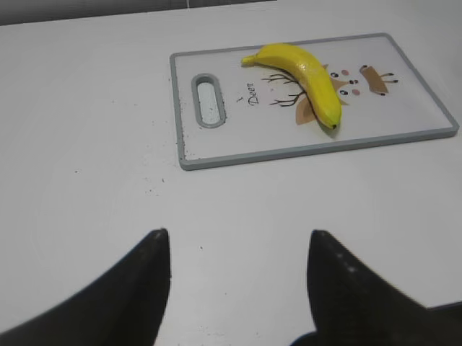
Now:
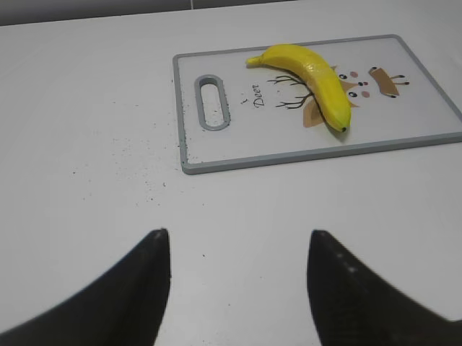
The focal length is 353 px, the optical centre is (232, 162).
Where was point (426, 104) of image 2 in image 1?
[414, 101]
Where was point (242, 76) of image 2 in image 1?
[238, 74]
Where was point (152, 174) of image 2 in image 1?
[151, 170]
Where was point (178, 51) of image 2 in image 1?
[175, 50]
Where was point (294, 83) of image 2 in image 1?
[287, 81]
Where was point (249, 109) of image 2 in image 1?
[244, 107]
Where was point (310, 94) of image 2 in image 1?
[303, 92]
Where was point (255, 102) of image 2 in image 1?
[250, 100]
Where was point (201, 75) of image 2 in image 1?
[197, 74]
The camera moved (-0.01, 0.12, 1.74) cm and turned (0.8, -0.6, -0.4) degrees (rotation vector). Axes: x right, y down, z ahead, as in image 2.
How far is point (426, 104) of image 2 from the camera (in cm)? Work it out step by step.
Match in image 1: (414, 101)
Lens distortion: small
With the camera's turn undone = (414, 101) rotated by (-0.8, 0.6, 0.4) degrees = (419, 107)
Parallax in x = 419 − 426 = -7 px, too small to triangulate
Estimated depth ≈ 46.3 cm
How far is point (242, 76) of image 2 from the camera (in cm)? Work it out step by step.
Match in image 1: (238, 74)
Lens distortion: small
With the camera's turn undone = (238, 74) rotated by (-0.8, 0.6, 0.4) degrees = (242, 79)
Parallax in y = 79 − 76 = 3 px, too small to triangulate
Estimated depth ≈ 51.3 cm
